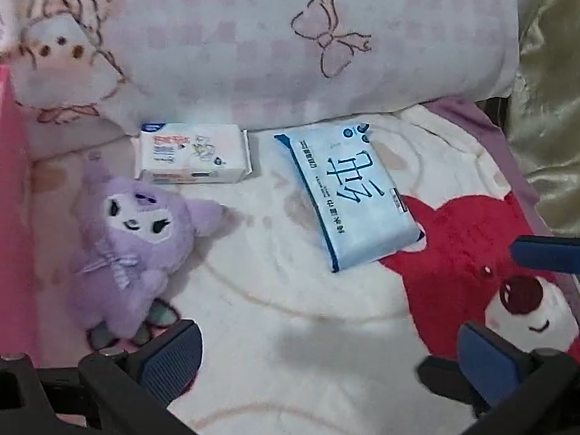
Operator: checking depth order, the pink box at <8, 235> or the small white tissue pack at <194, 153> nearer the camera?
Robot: The pink box.
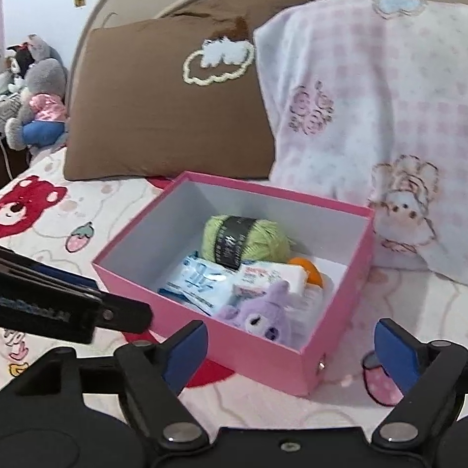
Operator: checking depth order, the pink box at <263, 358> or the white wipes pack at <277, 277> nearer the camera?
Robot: The pink box.
